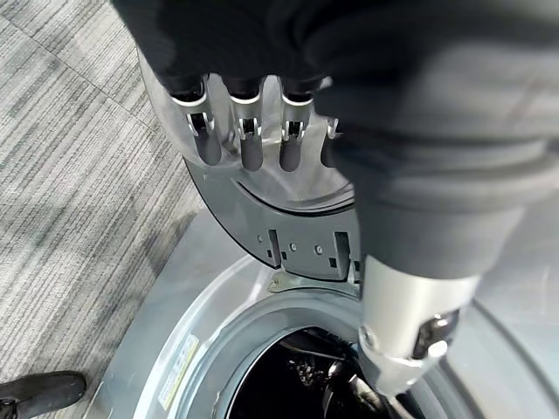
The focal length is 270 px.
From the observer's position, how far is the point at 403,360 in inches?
2.98

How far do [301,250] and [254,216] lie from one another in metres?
0.08

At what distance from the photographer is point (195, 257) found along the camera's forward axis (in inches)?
20.17

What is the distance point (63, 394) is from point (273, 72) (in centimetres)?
64.5

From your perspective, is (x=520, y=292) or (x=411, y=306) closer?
(x=411, y=306)

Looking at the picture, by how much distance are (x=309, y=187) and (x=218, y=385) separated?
29.7 cm

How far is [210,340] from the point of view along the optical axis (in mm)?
390

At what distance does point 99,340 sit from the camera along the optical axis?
524 mm

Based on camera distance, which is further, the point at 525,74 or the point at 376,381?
the point at 376,381

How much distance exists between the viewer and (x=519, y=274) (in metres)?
0.19

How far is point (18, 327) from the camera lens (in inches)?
17.74

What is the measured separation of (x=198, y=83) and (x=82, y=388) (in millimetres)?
623

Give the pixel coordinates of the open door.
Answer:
(261, 209)

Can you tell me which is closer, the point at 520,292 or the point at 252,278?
the point at 520,292

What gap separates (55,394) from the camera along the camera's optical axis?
0.46 metres

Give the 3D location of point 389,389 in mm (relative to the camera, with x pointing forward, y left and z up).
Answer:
(88, -34, -53)

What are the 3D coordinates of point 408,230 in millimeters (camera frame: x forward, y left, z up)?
(51, -23, -1)

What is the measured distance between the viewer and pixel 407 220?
0.05 m
